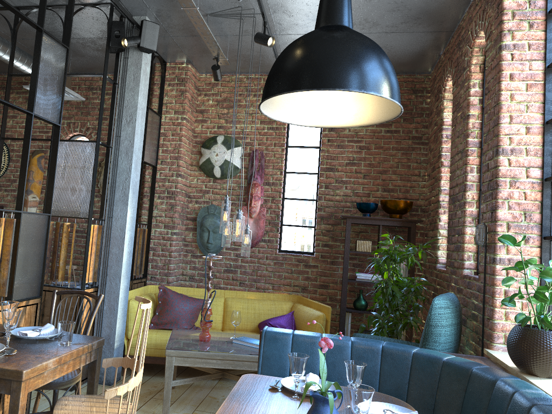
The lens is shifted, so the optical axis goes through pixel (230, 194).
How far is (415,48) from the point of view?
15.3 ft

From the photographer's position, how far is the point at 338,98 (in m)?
2.01

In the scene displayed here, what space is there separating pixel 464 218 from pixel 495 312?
0.94 meters

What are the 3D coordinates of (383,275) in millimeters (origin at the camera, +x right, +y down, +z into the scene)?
(1303, 690, 4049)

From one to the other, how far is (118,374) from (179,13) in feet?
10.8

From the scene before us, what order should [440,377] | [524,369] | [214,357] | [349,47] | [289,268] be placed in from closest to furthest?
[349,47] → [524,369] → [440,377] → [214,357] → [289,268]

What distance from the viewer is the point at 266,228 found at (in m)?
5.47

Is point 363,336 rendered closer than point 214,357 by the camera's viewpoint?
No

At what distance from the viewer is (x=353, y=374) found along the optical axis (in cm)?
207

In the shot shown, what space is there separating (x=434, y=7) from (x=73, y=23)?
3.30 meters

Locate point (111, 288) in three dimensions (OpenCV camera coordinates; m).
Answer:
(-1.05, 0.82, 4.19)

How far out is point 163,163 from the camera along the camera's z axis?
17.8 ft

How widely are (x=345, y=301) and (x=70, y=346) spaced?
3.14 m

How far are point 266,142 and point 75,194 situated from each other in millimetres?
2378

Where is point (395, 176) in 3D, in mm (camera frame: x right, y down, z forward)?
(1816, -200, 5229)

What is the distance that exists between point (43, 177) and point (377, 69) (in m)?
5.42

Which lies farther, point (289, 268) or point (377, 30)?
point (289, 268)

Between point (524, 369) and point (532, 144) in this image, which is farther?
point (532, 144)

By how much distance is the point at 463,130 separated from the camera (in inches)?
145

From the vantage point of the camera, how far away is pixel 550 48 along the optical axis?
286cm

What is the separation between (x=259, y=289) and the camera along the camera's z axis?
5.42 metres

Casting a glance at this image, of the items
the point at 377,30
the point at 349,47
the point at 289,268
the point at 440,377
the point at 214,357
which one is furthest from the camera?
the point at 289,268

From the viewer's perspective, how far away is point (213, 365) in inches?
138
